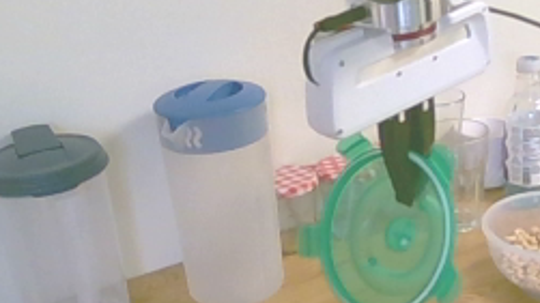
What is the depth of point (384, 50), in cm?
70.6
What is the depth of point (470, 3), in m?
0.747
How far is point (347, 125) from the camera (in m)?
0.701
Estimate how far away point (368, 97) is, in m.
0.709
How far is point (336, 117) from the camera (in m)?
0.690
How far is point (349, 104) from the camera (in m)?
0.696
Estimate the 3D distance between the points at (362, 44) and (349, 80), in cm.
3.1
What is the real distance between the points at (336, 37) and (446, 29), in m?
0.118
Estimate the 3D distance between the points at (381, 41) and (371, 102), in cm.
5.0
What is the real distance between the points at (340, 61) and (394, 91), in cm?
7.0
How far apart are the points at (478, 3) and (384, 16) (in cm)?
11.2
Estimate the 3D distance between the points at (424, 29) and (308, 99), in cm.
11.4
